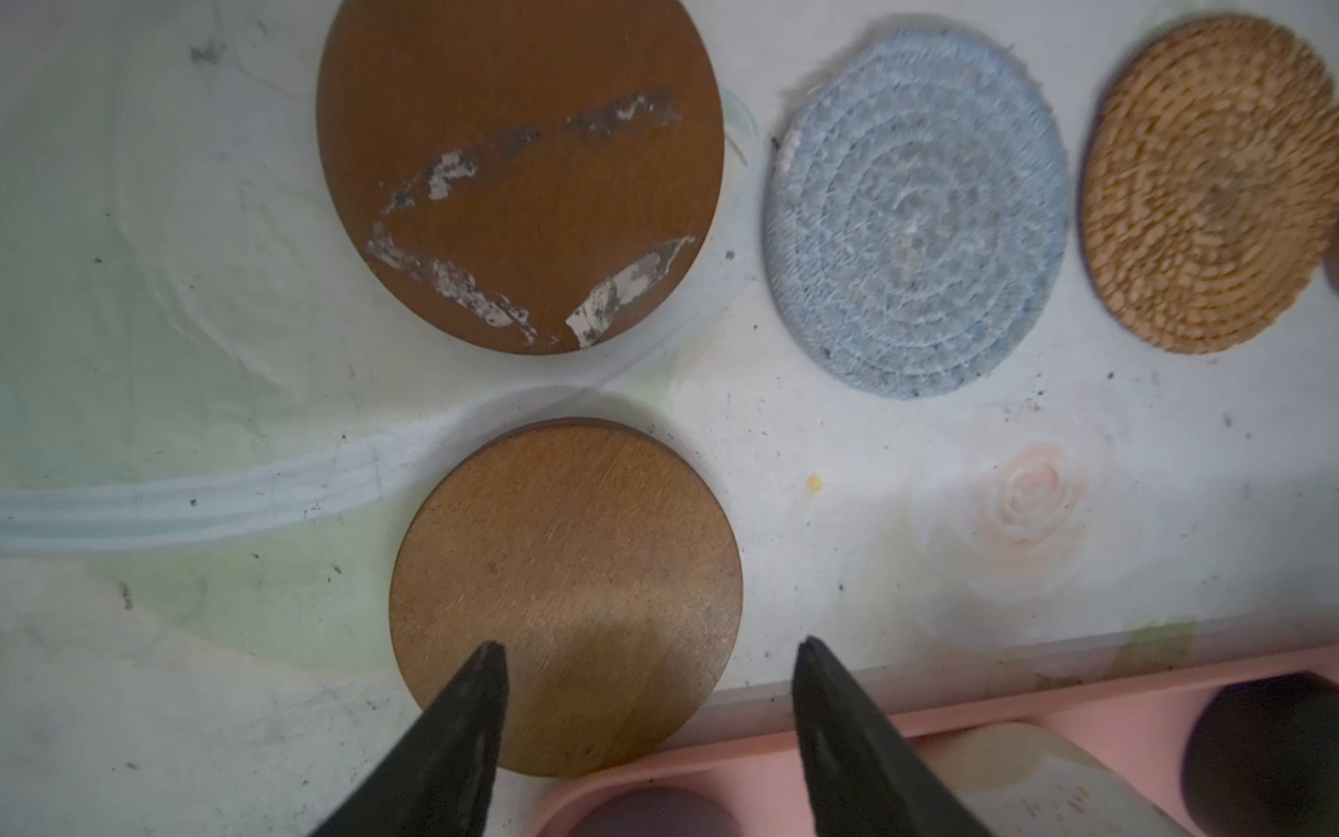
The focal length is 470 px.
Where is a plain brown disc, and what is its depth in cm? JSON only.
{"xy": [523, 134], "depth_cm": 12.8}
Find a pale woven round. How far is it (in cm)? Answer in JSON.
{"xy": [918, 199], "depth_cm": 14.9}
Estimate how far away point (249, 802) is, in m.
0.153
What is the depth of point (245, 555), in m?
0.143
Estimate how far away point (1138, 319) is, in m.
0.167
